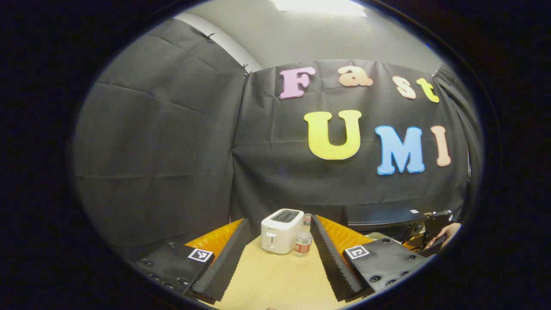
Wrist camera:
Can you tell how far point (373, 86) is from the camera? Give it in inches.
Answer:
25.8
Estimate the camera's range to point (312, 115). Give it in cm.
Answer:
81.7
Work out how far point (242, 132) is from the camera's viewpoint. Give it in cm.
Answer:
94.7
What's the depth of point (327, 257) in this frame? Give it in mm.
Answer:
69
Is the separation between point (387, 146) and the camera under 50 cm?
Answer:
No.
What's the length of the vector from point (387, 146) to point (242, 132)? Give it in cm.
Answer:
96.1
